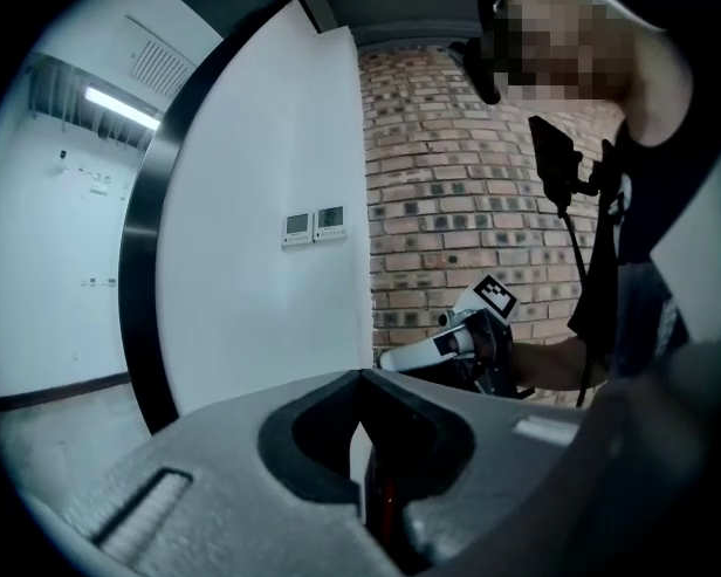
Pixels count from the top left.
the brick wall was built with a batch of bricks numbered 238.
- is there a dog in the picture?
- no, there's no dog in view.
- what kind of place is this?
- an indoor room or hallway
- depth of the spot at <266, 343>
(Unit: inches)
- The camera is 15.0in from the spot at <266, 343>.
- Distance, the white wall at <258, 318> to the spot at <266, 343>, in inches?
- About 2.5in apart.
- Which object lies further away from the lens, the spot at <263, 266> or the spot at <214, 306>?
- The spot at <263, 266>.
- What's the range from the camera to the white wall at <258, 318>, in inches?
- It's roughly 14.3in from the lens.
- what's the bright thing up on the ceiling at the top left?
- a long light fixture
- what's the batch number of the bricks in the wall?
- the bricks are from batch 238.
